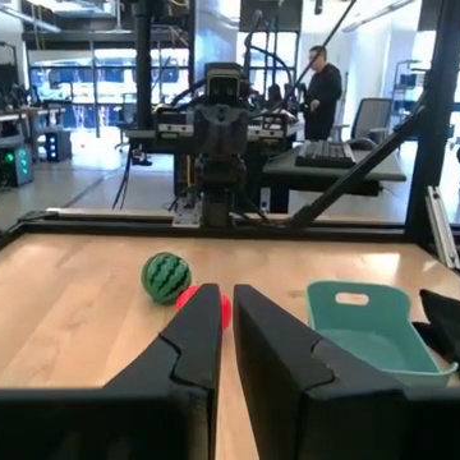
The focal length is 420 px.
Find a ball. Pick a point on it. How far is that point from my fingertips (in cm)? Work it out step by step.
Where the fingertips would meet: pixel (229, 306), depth ≈ 11.0 cm
Ball: pixel (166, 276), depth ≈ 51.1 cm
Ahead = object depth − fingertip depth = 51.1 − 11.0 = 40.1 cm
Right of the fingertips ≈ -4.0 cm
Down from the fingertips ≈ 3.3 cm
Straight-line distance = √(ahead² + right² + down²) = √(40.1² + (-4.0)² + 3.3²) = 40.4 cm
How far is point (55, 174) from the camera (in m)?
5.085
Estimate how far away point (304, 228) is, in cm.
78.4
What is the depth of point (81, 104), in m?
5.194
